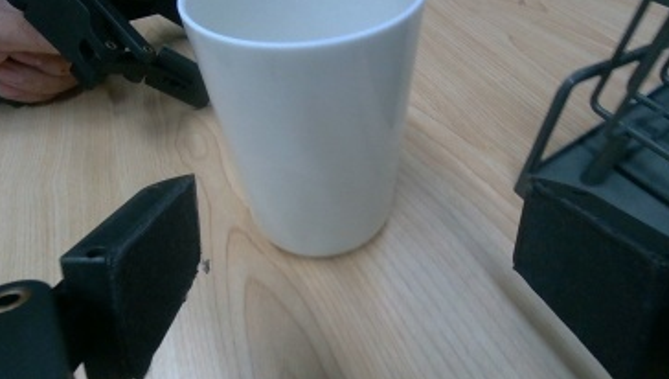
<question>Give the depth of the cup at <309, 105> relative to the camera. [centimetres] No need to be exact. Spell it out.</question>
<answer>Eleven centimetres</answer>
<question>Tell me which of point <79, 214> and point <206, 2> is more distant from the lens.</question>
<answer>Point <79, 214></answer>
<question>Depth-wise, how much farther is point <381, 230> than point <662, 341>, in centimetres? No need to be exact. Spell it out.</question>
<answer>Eleven centimetres</answer>
